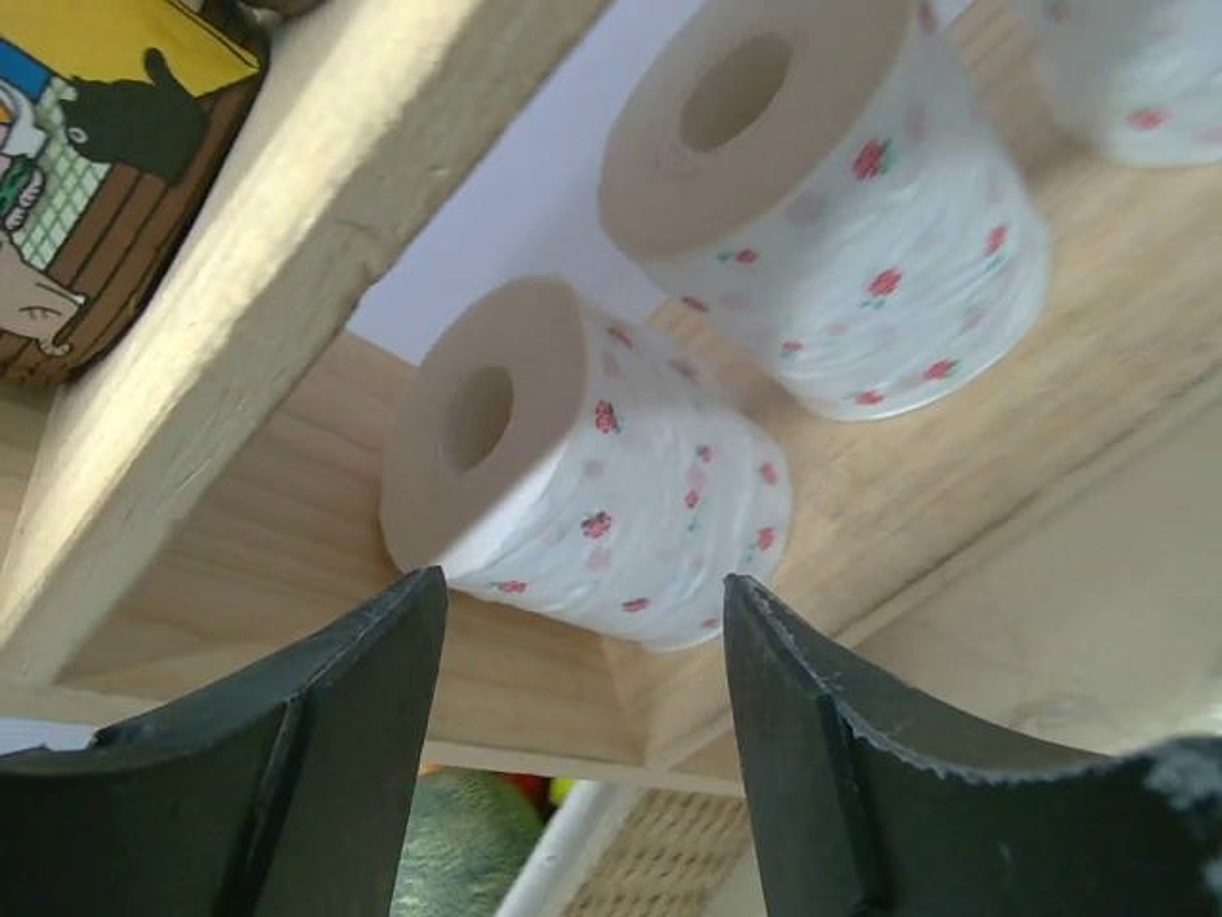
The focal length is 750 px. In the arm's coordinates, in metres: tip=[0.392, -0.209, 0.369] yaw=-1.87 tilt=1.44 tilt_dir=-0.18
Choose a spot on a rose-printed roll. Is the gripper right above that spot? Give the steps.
Rose-printed roll: at (1131, 67)
Spot straight below the gripper: (880, 709)
Error right in the picture ≈ 0.128 m
Error up in the picture ≈ 0.148 m
Picture right, in the arm's axes = (cos(yaw), sin(yaw)) = (cos(-1.87), sin(-1.87)) = (-0.295, -0.956)
Picture up, in the arm's axes = (-sin(yaw), cos(yaw)) = (0.956, -0.295)
Move = error right × picture right + error up × picture up = 0.128 × (-0.295, -0.956) + 0.148 × (0.956, -0.295) = (0.104, -0.166) m
New position = tip + move = (0.392, -0.209) + (0.104, -0.166) = (0.496, -0.375) m
Distance to move = √(0.104² + (-0.166)²) = 0.196 m
Lined up (within 0.02 m)? 0.196 ≥ 0.02, so no
